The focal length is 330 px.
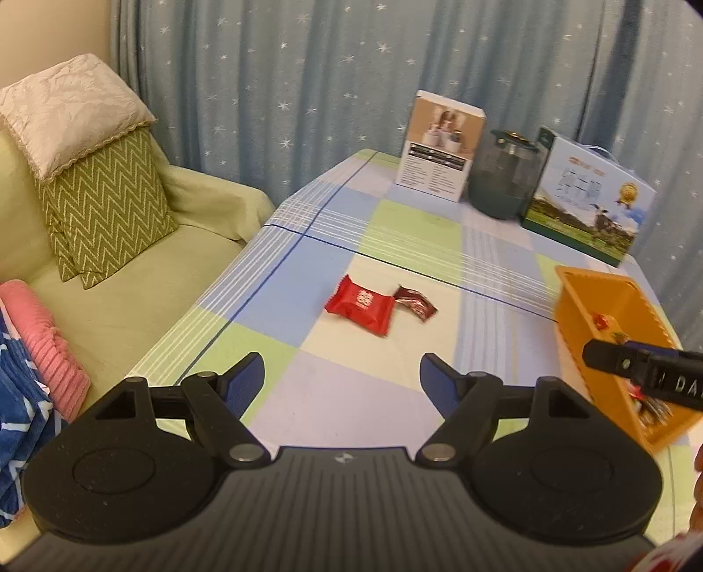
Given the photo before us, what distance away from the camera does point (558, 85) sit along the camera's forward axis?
509 mm

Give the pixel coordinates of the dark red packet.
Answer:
(414,302)

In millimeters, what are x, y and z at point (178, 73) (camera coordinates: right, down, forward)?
(-560, -697, 855)

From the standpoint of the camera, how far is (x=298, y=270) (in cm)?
38.9

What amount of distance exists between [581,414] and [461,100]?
0.806 meters

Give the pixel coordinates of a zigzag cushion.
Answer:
(105, 206)

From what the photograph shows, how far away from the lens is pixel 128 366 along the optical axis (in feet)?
1.905

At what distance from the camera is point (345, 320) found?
0.340 metres

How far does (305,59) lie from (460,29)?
0.403 meters

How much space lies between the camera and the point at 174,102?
0.918 metres

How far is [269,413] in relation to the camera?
0.249 meters

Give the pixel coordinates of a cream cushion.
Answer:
(70, 110)

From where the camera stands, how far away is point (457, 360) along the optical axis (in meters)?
0.320

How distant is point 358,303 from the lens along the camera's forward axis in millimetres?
329

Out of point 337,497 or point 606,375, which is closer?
point 337,497

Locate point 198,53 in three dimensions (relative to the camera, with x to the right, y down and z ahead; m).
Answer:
(-0.447, -0.696, 0.769)

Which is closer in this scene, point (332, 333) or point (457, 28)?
point (332, 333)

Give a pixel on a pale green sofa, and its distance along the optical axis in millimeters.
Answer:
(131, 281), 760 millimeters

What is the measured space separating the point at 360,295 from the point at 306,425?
141 millimetres

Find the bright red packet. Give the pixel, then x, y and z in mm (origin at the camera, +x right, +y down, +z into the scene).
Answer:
[361,304], at (18, 26, 329)

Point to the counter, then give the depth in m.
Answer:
(421, 229), 0.506 m

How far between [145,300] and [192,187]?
1.285ft

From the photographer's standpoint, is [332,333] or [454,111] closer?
[332,333]
